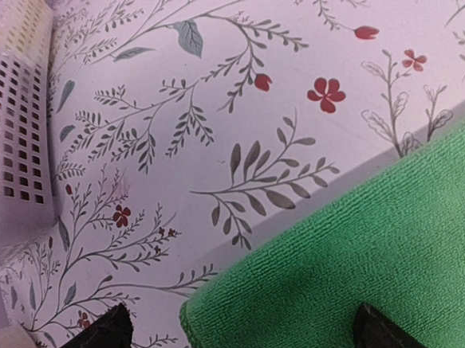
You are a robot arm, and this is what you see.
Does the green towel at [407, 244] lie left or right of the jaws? Looks like right.
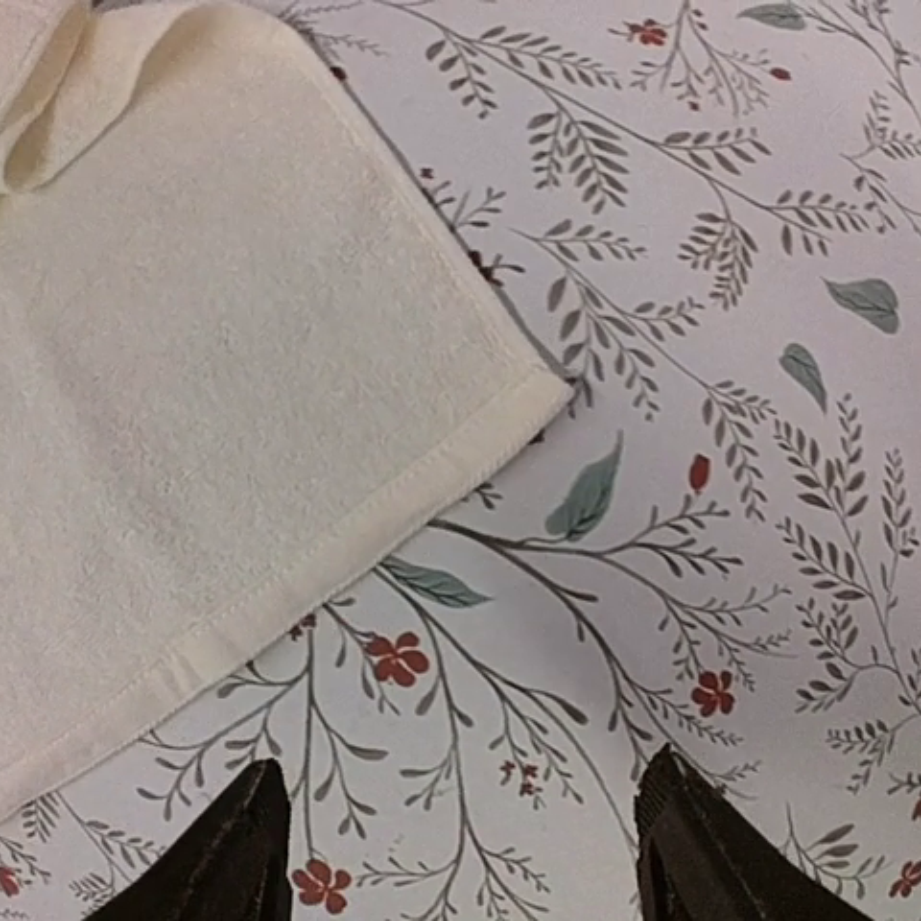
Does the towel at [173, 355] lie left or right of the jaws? Looks like left.
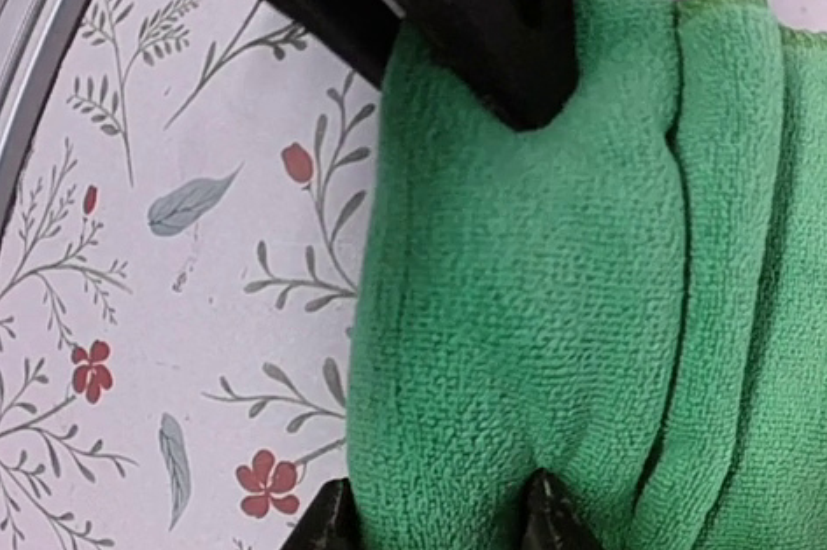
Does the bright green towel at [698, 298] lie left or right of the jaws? Looks like right.
